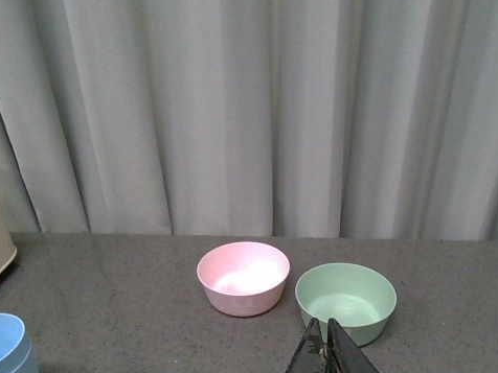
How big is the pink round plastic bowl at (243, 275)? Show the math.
Actual size ≈ 11.2 cm
Opposite edges: (199, 278), (285, 278)
Size in pixels = 285 - 199 = 86 px
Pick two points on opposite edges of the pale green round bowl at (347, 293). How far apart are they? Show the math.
Actual size ≈ 11.6 cm
Opposite edges: (296, 296), (394, 309)
Size in pixels = √((394 - 296)² + (309 - 296)²) = 99 px
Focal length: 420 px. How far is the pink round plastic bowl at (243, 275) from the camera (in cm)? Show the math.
Distance = focal length × actual size / size in pixels = 420 × 11.2 / 86 = 54.7 cm
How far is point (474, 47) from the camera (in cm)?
58.0
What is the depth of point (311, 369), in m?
0.080
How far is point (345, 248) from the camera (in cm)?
67.1
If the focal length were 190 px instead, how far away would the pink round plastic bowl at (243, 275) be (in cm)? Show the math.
Distance = focal length × actual size / size in pixels = 190 × 11.2 / 86 = 24.7 cm
